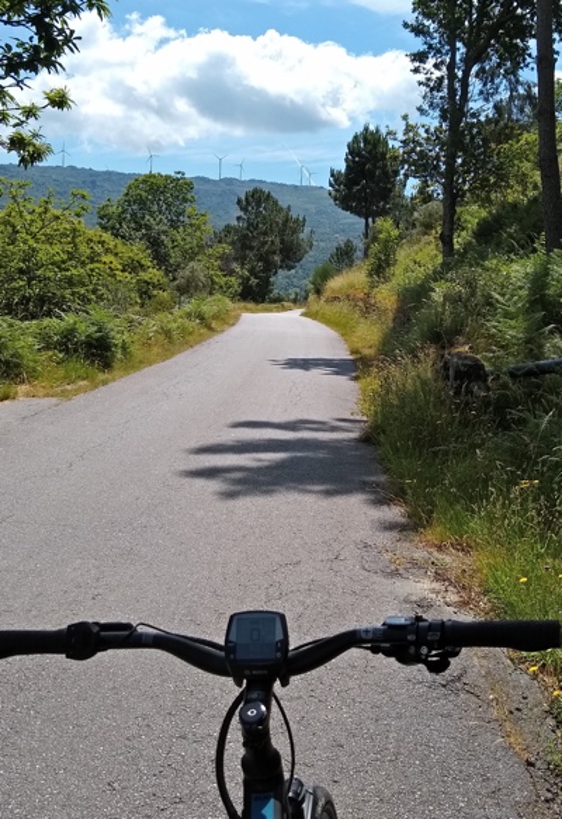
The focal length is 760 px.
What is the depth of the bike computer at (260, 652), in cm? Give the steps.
Endpoints: (240, 612), (240, 685)
True size: about 12.6 cm
Size in the image = 685 - 612 = 73 px
Depth = focal length * true size / size in the image = 760 * 12.6 / 73 = 131.2 cm
